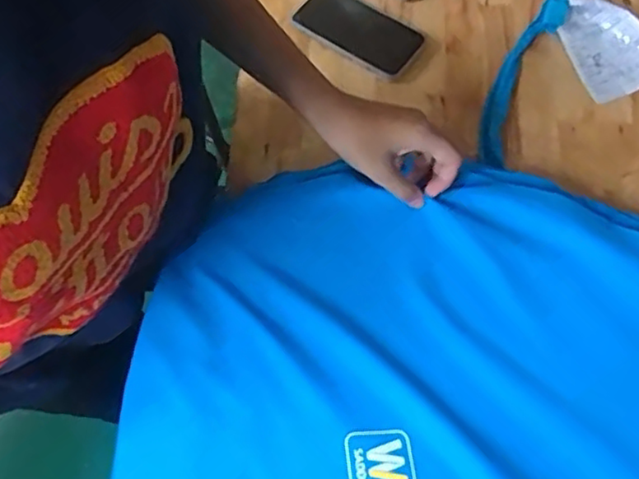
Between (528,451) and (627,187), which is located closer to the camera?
(528,451)

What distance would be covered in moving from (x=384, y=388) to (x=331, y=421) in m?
0.050

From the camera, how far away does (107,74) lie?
0.917ft

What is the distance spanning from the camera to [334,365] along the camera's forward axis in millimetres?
523

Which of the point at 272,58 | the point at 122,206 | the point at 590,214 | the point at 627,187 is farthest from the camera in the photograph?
the point at 627,187

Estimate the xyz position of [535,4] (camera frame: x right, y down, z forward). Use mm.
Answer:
(243, -268, 744)

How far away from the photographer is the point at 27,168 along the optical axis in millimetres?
265

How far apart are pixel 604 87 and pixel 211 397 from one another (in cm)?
51.7

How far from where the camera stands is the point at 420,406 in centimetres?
50.7

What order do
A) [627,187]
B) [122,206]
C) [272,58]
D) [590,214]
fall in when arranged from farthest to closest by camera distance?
[627,187], [590,214], [272,58], [122,206]

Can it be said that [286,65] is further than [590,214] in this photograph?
No

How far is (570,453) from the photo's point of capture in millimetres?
510

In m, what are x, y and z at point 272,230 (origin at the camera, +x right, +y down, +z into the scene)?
(-0.043, -0.008, 0.575)

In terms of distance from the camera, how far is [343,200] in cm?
58.8

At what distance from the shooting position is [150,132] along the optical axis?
326 mm

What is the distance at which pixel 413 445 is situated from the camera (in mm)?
497

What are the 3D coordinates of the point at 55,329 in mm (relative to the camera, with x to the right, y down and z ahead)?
(-175, 59, 411)

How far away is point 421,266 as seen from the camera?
1.843 feet

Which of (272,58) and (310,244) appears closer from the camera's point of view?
(272,58)

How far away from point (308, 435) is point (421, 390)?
95mm

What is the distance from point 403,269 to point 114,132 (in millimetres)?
320

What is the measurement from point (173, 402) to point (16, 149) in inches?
12.45

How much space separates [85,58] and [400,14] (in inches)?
21.08
